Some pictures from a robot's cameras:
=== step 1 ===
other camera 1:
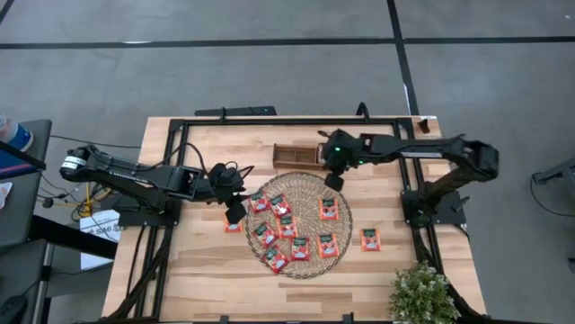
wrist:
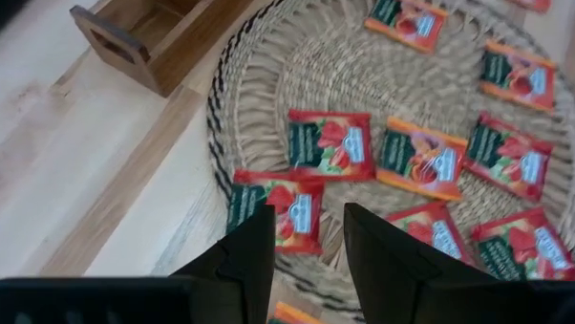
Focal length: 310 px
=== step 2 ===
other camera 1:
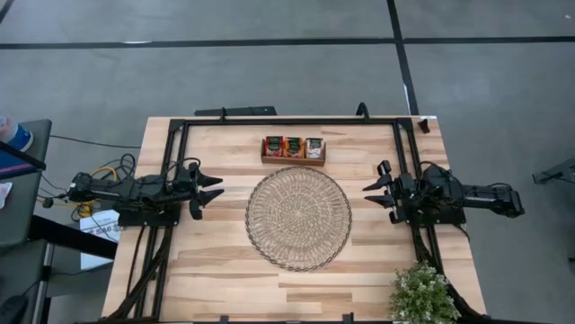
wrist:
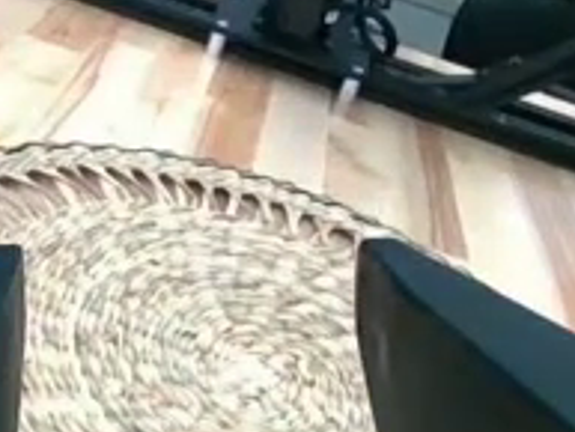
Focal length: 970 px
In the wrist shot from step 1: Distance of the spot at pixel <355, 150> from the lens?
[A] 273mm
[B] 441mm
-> [A]
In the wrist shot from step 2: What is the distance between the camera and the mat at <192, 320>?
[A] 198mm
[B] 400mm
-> [B]
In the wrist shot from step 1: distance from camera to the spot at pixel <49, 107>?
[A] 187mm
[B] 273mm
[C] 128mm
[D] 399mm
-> [B]
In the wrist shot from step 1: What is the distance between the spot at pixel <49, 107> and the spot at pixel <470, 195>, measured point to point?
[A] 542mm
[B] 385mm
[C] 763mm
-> [B]
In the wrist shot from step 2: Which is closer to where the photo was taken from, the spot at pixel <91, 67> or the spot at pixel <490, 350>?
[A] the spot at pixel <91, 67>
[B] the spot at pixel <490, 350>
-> [B]
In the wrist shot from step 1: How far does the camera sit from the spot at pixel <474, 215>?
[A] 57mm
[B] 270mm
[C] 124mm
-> [B]
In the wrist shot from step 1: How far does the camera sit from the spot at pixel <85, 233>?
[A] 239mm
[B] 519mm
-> [A]
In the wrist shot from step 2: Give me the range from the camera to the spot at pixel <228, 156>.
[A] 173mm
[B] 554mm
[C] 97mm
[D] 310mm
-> [B]
